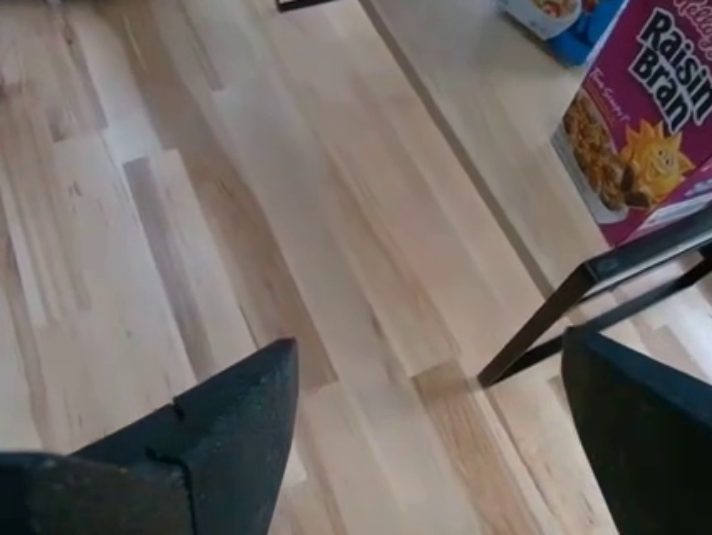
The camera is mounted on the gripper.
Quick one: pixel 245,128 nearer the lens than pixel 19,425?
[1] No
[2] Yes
[1]

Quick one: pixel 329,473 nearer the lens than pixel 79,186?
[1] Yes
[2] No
[1]

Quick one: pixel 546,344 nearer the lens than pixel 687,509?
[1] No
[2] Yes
[1]

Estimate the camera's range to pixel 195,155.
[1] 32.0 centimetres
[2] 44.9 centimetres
[2]

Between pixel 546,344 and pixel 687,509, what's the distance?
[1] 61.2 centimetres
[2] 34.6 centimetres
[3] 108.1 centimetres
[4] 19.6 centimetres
[2]

